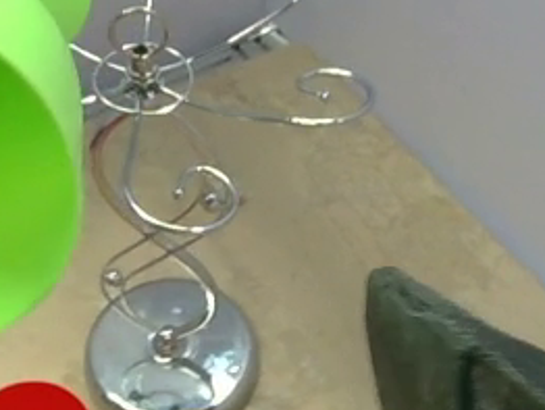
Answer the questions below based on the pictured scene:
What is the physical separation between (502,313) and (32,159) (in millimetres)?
627

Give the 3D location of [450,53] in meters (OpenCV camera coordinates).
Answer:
(0.160, -0.139, 0.769)

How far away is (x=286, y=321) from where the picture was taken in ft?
2.40

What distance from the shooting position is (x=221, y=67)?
0.97m

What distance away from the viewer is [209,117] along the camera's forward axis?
89.2 centimetres

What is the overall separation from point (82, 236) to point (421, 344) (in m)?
0.69

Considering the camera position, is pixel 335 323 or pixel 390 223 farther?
pixel 390 223

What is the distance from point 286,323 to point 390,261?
12.0 centimetres

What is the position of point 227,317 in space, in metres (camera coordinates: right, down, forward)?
(-0.040, 0.097, 0.711)

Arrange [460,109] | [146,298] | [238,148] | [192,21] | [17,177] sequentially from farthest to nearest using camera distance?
[192,21] → [238,148] → [460,109] → [146,298] → [17,177]

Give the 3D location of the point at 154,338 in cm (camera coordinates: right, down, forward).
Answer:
(-9.9, 11.1, 67.8)

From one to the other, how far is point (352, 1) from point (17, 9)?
717 mm

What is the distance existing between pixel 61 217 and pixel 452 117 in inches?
26.10

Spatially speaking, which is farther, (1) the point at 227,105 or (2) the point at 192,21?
(2) the point at 192,21

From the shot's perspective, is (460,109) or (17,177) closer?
(17,177)

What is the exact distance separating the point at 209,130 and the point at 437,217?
9.94 inches

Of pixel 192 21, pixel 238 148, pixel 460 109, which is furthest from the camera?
pixel 192 21

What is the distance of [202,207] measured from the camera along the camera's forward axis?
0.80 meters

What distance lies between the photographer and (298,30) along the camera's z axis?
38.14 inches

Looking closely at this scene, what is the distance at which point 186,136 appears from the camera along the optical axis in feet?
2.86

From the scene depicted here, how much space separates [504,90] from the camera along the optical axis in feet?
2.40

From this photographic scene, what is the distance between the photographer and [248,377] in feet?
2.23

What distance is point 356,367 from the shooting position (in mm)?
706
